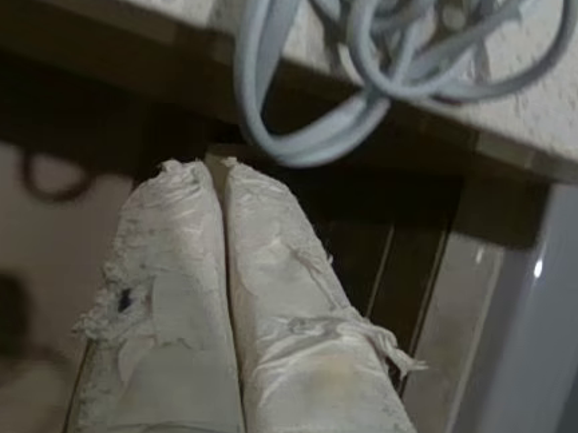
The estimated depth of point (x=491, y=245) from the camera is 25 inches.
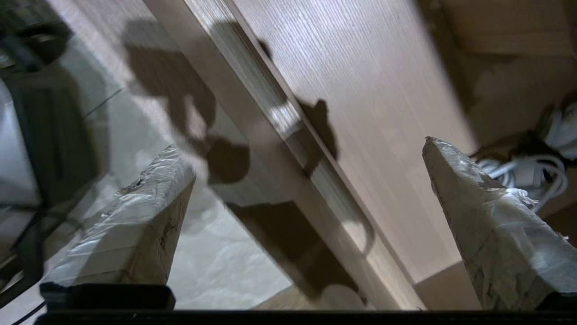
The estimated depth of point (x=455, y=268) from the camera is 15 inches.
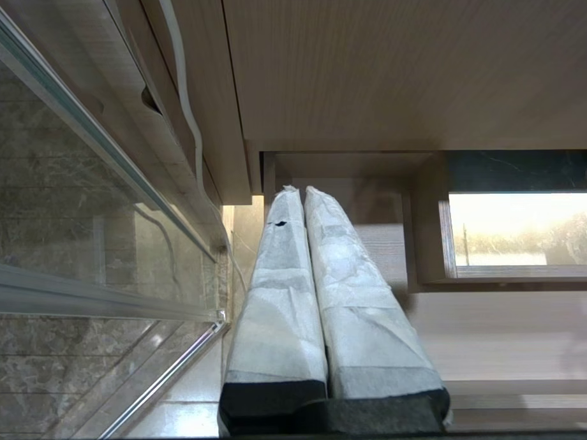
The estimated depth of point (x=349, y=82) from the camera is 16 inches.
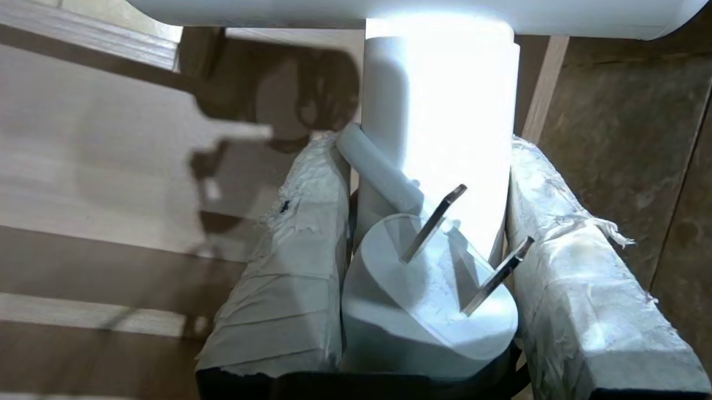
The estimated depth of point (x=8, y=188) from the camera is 16 inches.
